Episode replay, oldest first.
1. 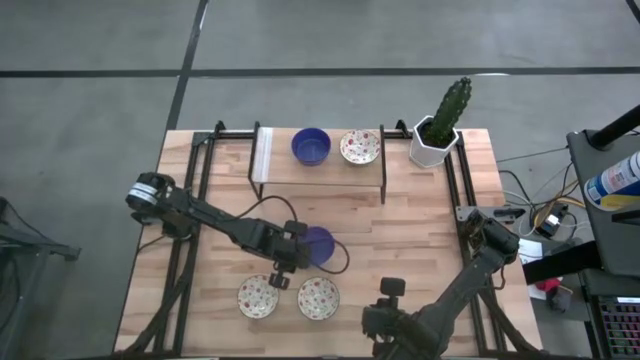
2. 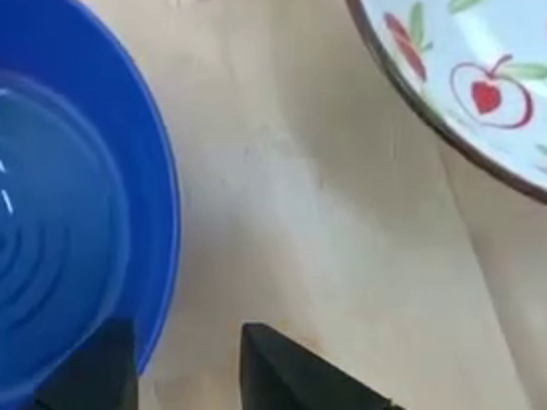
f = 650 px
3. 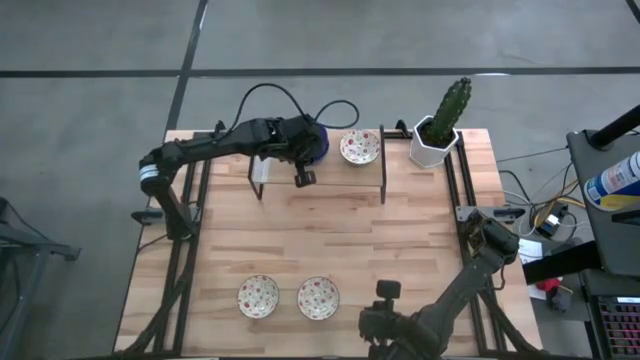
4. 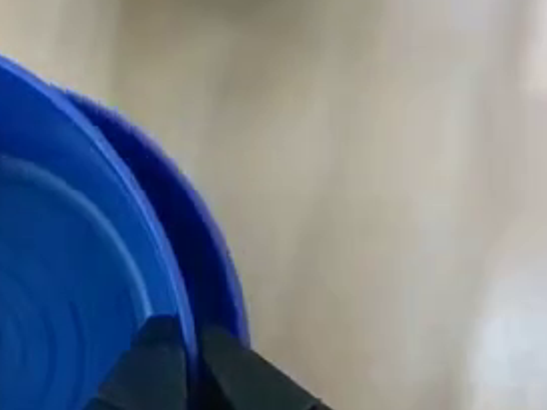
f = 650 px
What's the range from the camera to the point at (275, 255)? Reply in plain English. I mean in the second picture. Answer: Measured from the camera, the point at (275, 255) is 7.0 inches away.
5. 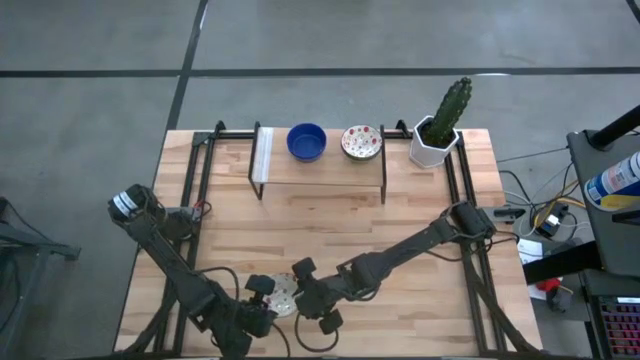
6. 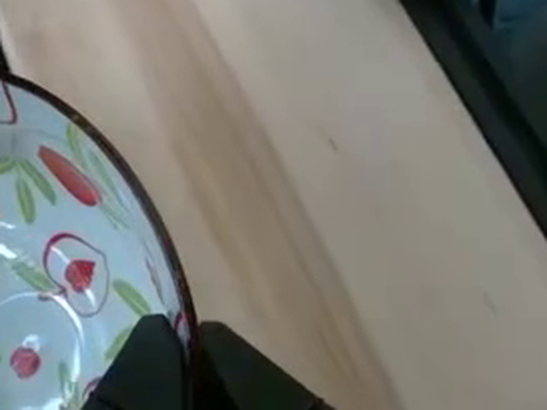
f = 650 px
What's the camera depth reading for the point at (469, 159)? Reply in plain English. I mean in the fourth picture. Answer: The camera's distance to the point at (469, 159) comes out to 13.2 inches.
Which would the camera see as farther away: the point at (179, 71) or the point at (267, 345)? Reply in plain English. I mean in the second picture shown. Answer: Ranking the point at (179, 71) and the point at (267, 345) by depth, the farther comes out as the point at (179, 71).
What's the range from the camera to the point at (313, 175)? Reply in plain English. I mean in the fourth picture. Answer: Relative to the camera, the point at (313, 175) sits at a depth of 13.4 inches.
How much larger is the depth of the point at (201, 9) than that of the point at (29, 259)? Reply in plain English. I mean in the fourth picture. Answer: The point at (201, 9) is farther from the camera than the point at (29, 259) by 8.9 inches.
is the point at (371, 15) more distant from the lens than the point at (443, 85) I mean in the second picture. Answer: no
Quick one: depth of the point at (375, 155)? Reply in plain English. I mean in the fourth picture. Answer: Seen from the camera, the point at (375, 155) lies at a depth of 13.4 inches.
